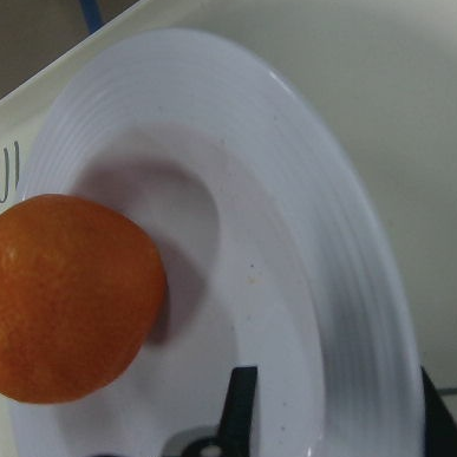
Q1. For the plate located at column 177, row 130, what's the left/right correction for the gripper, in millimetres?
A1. Probably 49 mm to the left.

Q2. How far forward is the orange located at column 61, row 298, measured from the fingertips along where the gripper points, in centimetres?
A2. 2.6 cm forward.

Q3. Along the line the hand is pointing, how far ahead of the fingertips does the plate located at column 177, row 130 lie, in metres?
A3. 0.036 m ahead.

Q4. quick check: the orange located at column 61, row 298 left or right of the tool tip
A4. Left for the orange located at column 61, row 298.

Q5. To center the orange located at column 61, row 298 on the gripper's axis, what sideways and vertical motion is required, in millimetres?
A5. It's 87 mm to the left and 22 mm up.

